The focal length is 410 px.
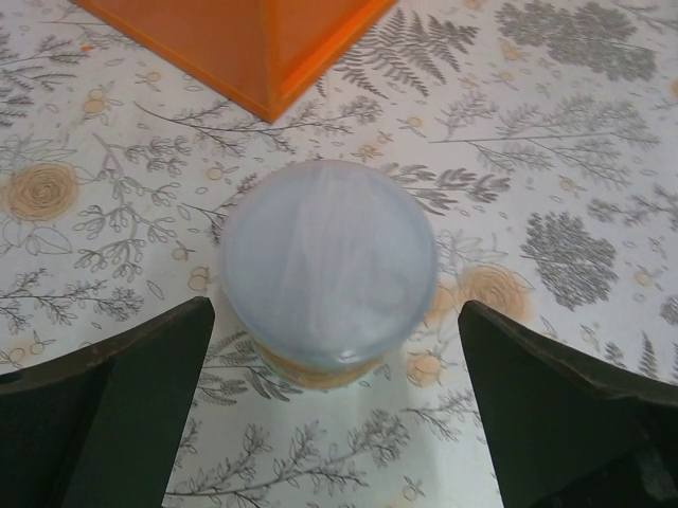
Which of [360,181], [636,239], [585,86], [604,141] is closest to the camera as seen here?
[360,181]

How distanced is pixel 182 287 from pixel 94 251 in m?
0.053

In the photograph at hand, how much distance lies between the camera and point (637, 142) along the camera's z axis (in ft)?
0.942

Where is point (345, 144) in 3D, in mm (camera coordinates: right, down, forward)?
(3, -74, 263)

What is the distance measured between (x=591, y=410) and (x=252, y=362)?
0.530ft

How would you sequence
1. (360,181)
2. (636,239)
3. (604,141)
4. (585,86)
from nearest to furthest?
(360,181), (636,239), (604,141), (585,86)

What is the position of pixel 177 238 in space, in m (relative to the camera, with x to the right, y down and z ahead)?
(-0.091, -0.012, 0.227)

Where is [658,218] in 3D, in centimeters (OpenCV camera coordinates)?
(20.4, -2.7, 26.2)

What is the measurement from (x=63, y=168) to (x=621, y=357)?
1.094 ft

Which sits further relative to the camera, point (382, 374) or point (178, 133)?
point (178, 133)

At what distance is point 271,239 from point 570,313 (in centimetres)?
18.3

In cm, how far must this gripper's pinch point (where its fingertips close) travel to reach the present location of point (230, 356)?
8.1

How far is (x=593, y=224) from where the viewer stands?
0.256 m

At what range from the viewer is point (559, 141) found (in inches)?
11.05

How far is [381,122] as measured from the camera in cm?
27.3

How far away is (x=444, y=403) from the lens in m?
0.205

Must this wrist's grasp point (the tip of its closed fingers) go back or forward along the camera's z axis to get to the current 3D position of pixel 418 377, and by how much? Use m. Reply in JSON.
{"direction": "forward", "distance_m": 0.060}

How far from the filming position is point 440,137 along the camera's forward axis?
0.895ft

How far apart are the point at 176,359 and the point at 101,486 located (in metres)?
0.041

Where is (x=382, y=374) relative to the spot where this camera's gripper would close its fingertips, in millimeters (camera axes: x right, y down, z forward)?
(25, 39, 59)

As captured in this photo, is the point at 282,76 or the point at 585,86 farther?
the point at 585,86

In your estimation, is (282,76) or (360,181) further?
(282,76)

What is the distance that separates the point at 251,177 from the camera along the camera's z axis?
247 millimetres

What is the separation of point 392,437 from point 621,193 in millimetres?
217

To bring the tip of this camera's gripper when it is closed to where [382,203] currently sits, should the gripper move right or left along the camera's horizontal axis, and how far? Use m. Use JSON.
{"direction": "right", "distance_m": 0.018}

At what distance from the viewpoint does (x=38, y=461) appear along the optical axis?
68mm

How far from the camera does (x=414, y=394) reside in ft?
0.674
